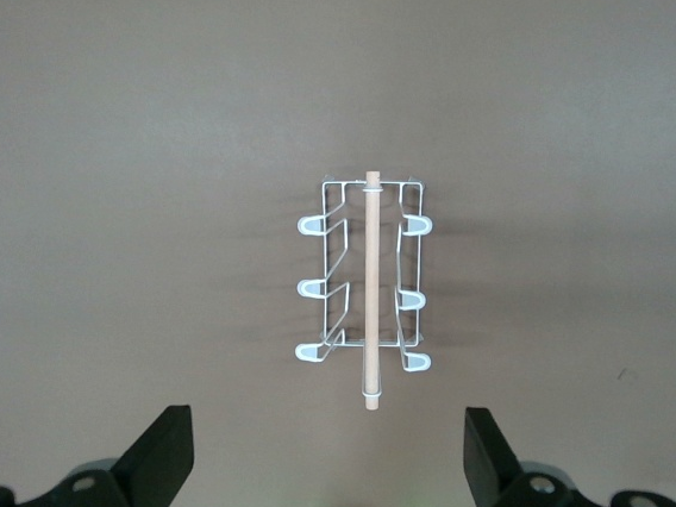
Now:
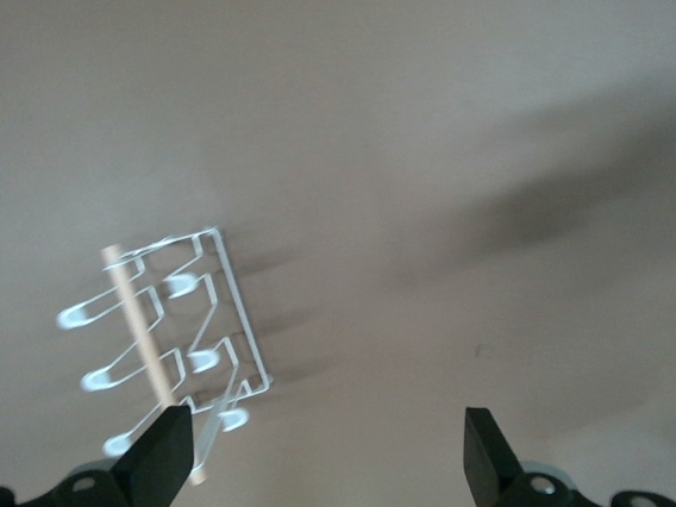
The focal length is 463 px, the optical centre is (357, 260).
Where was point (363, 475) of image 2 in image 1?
hidden
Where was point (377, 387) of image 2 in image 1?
[514, 377]
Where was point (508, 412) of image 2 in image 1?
[629, 442]
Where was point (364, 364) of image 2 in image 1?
[510, 352]
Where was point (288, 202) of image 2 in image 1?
[494, 178]
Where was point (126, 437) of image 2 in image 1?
[316, 347]
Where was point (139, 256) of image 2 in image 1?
[344, 188]
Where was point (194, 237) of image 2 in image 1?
[401, 185]
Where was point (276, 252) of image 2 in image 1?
[467, 222]
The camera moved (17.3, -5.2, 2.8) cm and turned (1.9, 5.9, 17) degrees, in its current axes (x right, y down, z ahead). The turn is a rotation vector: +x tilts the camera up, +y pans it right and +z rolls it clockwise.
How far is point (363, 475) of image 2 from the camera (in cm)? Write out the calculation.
Same point in image 1: hidden, so can't triangulate
Estimated depth ≈ 67.3 cm
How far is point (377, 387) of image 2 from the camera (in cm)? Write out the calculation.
Same point in image 1: (514, 377)
Lens distortion: small
Corrected for the turn = (514, 377) rotated by (-1.9, -5.9, -17) degrees = (493, 346)
Parallax in x = 493 − 377 = 116 px
Pixels from centre = 493 − 357 = 136 px
Depth = (focal length × move right − pixels from centre × move ahead) / parallax = (463 × 17.3 − 136 × 2.8) / 116 = (8009.9 − 380.8) / 116 = 7629.1 / 116 = 65.8 cm
